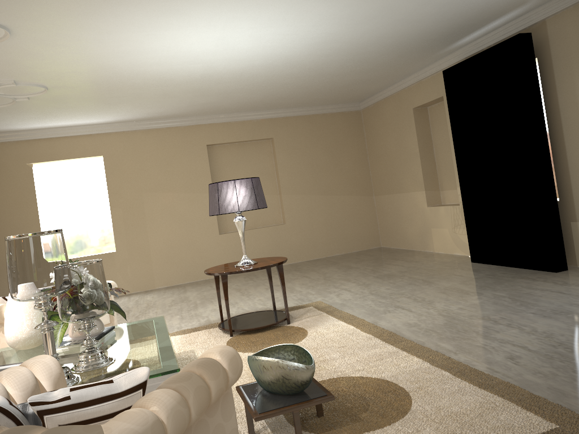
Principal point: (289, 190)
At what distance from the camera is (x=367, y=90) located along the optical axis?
7.21 m

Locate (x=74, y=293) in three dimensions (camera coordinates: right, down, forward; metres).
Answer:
(-1.01, 0.49, 2.35)

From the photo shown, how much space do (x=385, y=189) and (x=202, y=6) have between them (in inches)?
194

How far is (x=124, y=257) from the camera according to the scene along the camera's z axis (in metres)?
6.93

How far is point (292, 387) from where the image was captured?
206 centimetres

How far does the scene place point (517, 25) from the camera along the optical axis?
15.5 feet

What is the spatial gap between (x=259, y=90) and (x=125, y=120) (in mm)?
2027

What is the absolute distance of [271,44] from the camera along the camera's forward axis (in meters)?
4.48

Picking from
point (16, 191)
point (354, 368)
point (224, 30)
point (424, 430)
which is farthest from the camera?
point (16, 191)

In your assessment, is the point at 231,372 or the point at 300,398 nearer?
the point at 231,372

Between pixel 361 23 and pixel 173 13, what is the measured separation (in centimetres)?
162

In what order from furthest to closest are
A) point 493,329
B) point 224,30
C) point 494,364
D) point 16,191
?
point 16,191
point 224,30
point 493,329
point 494,364

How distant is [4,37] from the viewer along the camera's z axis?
3.46 meters

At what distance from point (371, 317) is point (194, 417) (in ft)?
8.83

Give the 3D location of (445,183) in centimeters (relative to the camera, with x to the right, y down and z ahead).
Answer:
(206, -8, 662)

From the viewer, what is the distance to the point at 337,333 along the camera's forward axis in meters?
3.45

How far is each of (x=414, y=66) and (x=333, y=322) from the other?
3658mm

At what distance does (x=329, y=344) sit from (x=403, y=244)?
4.42 meters

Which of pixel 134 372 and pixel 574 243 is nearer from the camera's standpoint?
pixel 134 372

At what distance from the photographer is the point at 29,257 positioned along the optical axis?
6.93 feet

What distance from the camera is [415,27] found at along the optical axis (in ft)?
15.0

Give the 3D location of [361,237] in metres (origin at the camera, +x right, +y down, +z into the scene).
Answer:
(1.15, 0.75, 8.00)

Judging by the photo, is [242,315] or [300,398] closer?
[300,398]
